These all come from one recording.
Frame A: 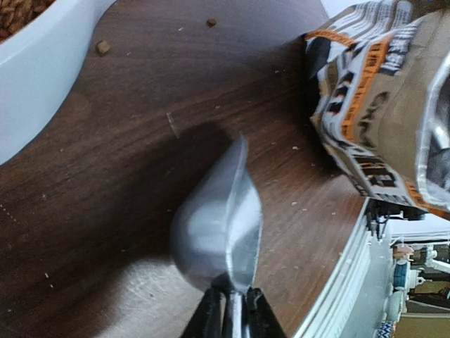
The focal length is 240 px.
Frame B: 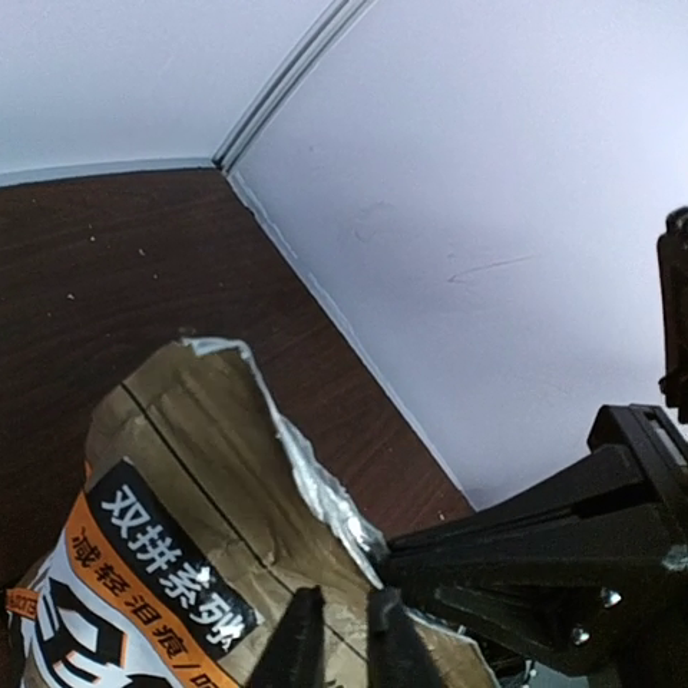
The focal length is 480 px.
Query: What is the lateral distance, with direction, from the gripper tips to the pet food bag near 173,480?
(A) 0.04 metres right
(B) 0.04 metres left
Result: B
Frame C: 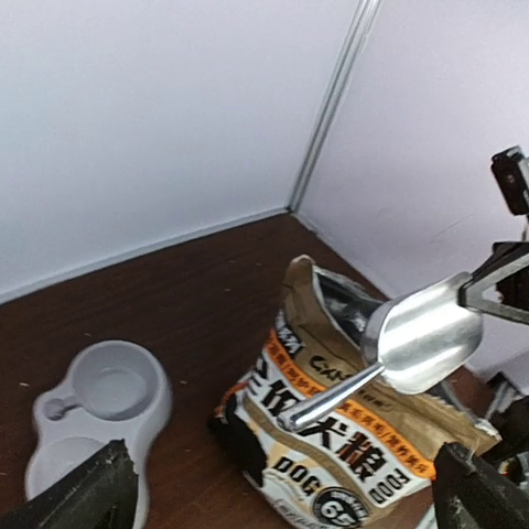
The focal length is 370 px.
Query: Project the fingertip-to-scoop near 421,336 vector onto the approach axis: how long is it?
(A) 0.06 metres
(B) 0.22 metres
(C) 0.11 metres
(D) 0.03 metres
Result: C
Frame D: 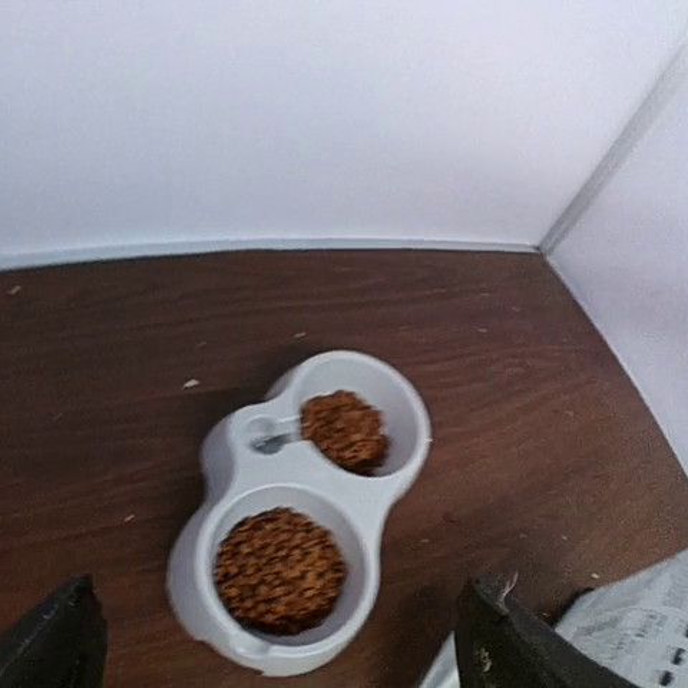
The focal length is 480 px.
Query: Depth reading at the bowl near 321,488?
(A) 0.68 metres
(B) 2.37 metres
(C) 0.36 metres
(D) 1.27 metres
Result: C
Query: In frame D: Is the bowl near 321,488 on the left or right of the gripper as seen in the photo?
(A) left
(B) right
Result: B
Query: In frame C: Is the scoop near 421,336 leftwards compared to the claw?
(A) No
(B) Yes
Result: A
